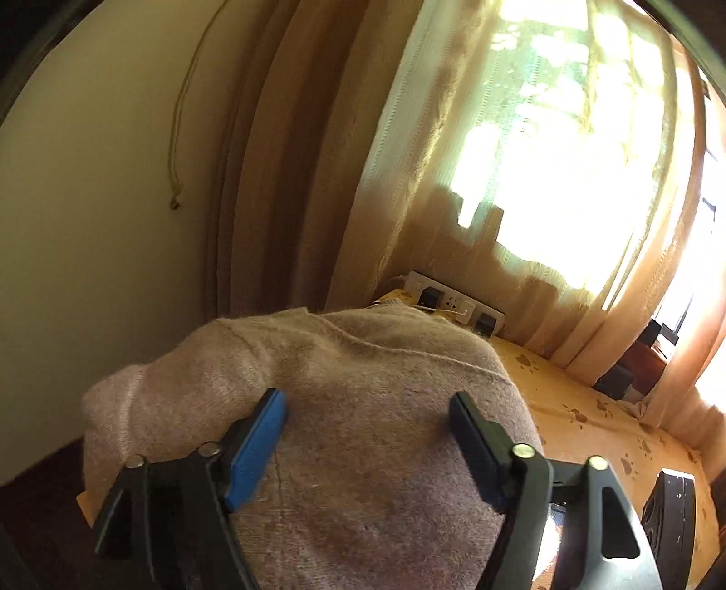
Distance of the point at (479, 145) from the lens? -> 479 mm.
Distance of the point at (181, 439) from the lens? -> 79 mm.
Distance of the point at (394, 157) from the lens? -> 496 mm.
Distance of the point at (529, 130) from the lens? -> 396 mm.
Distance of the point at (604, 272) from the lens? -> 395 mm.
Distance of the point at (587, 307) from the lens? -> 438 mm.
